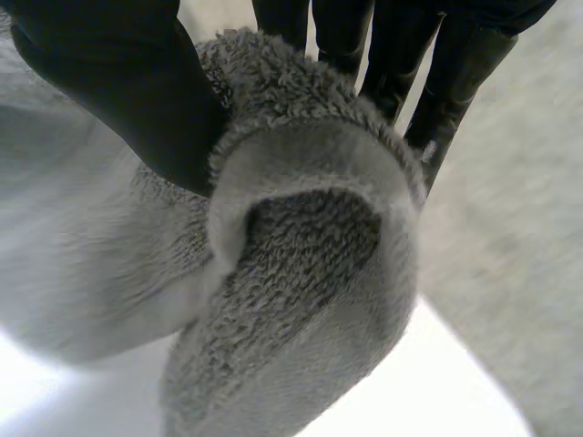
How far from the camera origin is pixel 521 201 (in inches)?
20.85

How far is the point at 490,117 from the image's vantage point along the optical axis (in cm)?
53.1

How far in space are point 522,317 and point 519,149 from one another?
0.259 meters

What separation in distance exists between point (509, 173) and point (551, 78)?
136 mm

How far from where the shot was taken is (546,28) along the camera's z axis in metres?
0.482

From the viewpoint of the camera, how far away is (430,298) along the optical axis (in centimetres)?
62.0

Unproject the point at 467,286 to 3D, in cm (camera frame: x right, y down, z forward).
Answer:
(29.6, 11.7, 58.8)

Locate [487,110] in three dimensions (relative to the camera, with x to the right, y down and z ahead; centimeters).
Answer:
(29.8, -15.7, 53.2)

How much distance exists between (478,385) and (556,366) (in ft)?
0.381

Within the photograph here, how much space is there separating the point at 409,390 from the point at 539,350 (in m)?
0.255

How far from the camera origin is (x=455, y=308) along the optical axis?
603 millimetres

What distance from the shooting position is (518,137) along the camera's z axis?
0.518 metres

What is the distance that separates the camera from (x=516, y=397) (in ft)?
1.896

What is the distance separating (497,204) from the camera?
546 millimetres

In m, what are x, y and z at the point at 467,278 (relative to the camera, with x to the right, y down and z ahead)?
(0.294, 0.103, 0.586)

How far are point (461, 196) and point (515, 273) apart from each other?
0.470ft

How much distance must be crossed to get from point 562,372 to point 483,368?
10.7 centimetres

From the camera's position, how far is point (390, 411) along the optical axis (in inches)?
16.12
